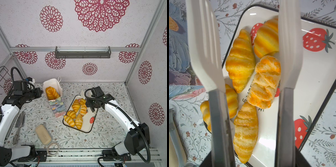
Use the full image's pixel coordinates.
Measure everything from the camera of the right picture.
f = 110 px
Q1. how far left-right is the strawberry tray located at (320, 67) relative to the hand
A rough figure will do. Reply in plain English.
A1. In the left-right direction, the strawberry tray located at (320, 67) is displaced from the claw by 14 centimetres right.

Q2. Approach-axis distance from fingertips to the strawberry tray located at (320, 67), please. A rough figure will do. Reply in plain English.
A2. Moving straight along its axis, the tool tip reaches the level of the strawberry tray located at (320, 67) after 16 centimetres.

